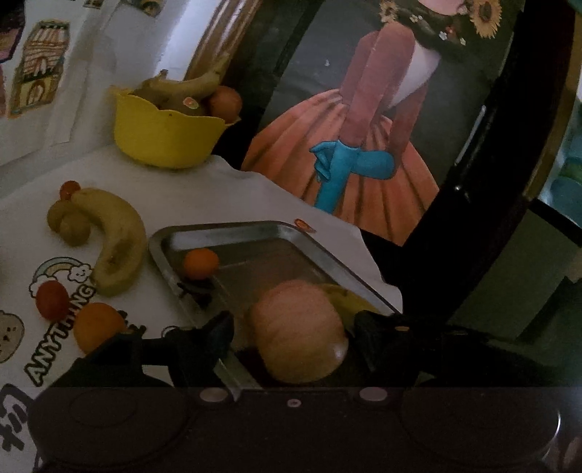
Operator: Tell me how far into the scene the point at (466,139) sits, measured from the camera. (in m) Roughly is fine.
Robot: About 0.72 m.
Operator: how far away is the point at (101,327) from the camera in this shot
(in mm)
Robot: Roughly 118 mm.
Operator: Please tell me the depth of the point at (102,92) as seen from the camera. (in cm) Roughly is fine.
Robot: Maybe 28 cm.
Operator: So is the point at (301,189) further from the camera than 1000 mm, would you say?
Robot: No.
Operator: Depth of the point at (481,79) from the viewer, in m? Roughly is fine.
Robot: It's about 0.60 m away.
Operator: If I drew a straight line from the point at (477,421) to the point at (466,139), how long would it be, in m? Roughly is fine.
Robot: Close to 0.95 m.
